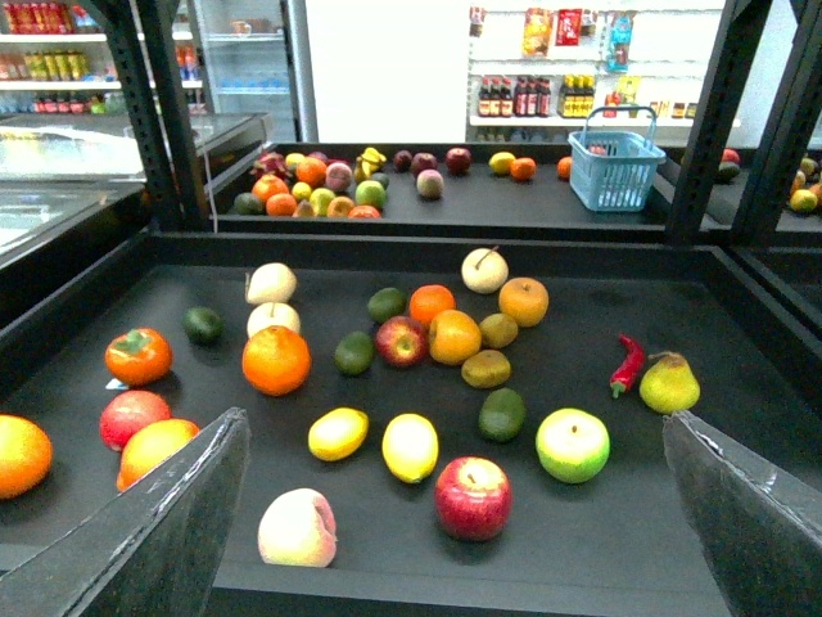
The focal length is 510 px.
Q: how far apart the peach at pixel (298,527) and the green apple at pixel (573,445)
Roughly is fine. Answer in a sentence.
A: The distance is about 31 cm.
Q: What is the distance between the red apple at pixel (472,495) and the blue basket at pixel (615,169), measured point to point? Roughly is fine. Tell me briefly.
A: About 111 cm apart.
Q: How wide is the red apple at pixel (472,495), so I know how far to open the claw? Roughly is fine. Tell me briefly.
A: Just about 8 cm.
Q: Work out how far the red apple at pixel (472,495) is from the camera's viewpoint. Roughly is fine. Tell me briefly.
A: Close to 52 cm.
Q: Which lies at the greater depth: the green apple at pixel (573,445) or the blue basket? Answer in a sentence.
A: It's the blue basket.
